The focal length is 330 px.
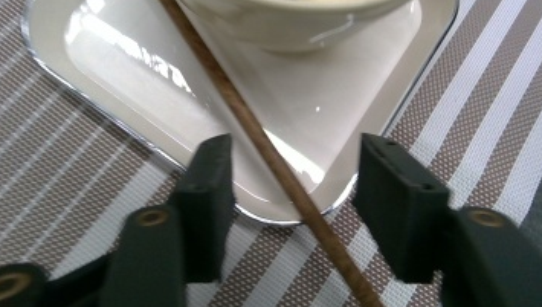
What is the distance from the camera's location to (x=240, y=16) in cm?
10.0

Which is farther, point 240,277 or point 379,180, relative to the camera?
point 240,277

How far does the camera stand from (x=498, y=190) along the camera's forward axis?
155mm

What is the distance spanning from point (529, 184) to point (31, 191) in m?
0.22

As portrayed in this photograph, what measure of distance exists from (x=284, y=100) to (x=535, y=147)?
124 millimetres

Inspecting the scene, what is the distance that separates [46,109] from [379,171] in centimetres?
13.9

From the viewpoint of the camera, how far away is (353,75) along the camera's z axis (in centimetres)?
15.6

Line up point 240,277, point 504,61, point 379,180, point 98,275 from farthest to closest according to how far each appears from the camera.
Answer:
1. point 504,61
2. point 240,277
3. point 379,180
4. point 98,275

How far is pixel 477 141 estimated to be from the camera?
0.523 ft

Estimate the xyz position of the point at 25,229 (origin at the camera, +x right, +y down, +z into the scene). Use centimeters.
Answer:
(-9.9, 3.1, 13.3)

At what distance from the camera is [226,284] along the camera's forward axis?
0.14 metres

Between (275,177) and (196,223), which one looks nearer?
(196,223)

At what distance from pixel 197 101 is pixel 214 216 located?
0.08 meters

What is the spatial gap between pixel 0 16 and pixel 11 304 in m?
0.15

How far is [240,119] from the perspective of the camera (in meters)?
0.14

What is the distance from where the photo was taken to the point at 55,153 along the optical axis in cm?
13.9

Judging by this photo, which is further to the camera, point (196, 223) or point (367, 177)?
point (367, 177)

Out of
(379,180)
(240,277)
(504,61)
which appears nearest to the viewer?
(379,180)

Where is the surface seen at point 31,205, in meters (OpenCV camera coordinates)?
(-0.098, 0.021, 0.134)

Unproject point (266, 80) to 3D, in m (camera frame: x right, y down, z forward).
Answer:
(-0.002, -0.034, 0.151)

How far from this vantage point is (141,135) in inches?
5.02

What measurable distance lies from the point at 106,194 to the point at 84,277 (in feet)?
0.27

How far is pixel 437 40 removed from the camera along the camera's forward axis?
148mm
